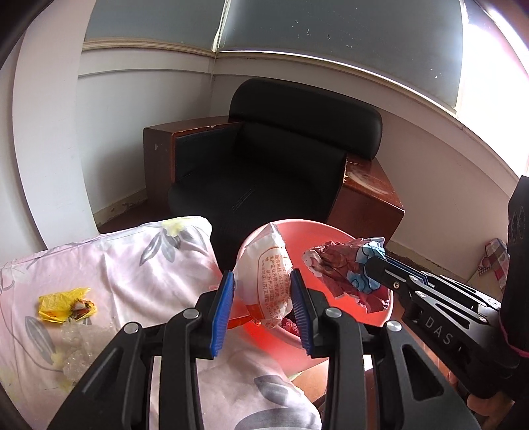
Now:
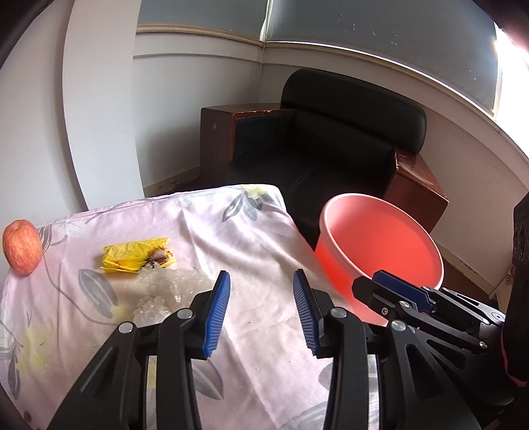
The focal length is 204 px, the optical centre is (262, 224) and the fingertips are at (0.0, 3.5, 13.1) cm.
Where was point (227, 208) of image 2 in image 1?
[145, 250]
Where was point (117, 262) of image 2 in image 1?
[49, 312]
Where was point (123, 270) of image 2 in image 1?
[54, 321]
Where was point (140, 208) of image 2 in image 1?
[68, 253]
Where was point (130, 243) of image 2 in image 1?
[57, 295]
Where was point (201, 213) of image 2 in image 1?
[120, 257]
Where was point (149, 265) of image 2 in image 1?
[69, 318]
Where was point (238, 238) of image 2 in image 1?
[152, 285]
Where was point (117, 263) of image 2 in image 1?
[49, 313]
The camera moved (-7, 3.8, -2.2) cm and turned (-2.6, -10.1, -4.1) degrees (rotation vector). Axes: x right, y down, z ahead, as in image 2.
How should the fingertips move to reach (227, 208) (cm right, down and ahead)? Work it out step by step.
Same point in image 1: (145, 250)
Lens distortion: too large to triangulate
Estimated depth: about 31.0 cm
Right of the camera = (x - centre x) * depth / focal length = (227 - 262) * 31.0 / 204 = -5.3 cm
Down from the camera = (y - centre y) * depth / focal length = (208 - 224) * 31.0 / 204 = -2.4 cm
Offset = (right, down, depth) - fingertips = (-5.3, -2.4, 31.0) - (0.0, 3.5, 13.1) = (-5.3, -5.9, 17.9) cm
Would the fingertips close on that exact spot? no
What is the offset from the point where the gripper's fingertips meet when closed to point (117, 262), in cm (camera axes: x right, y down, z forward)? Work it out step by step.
Same point in image 1: (49, 312)
Lens distortion: too large to triangulate
Estimated depth: about 19.3 cm
Right of the camera: about -17.1 cm
Down from the camera: about 4.5 cm
Offset = (right, down, depth) - fingertips = (-17.1, 4.5, 19.3) - (0.0, 3.5, 13.1) = (-17.1, 1.0, 6.2) cm
Would the fingertips close on that exact spot? no
